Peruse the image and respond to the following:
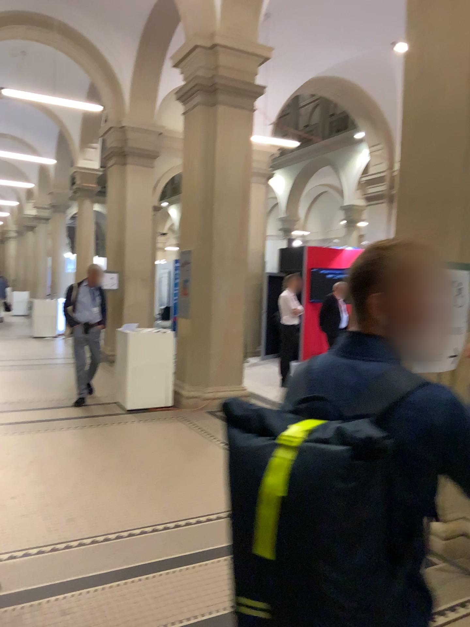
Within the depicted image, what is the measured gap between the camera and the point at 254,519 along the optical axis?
40.2 inches

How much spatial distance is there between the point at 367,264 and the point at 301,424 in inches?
15.4

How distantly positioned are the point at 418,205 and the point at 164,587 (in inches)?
110

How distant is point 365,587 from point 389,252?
680 mm

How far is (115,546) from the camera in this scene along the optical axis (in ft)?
10.5

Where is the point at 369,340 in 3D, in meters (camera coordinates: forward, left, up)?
(1.18, -0.30, -0.07)

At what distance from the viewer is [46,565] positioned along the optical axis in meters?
2.97

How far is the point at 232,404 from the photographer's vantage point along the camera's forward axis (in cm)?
117

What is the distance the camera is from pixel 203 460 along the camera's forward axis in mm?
4801

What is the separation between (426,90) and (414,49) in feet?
1.00

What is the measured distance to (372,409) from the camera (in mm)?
1084

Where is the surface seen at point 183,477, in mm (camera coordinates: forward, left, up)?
(4352, 438, -1386)

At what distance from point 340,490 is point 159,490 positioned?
3.41 m

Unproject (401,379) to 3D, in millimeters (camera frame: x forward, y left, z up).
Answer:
(1094, -348, -143)

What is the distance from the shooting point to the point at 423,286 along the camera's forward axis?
1.15 m

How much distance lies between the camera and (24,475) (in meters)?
4.25

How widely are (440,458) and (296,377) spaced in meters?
0.36

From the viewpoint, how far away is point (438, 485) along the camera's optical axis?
1.14 m
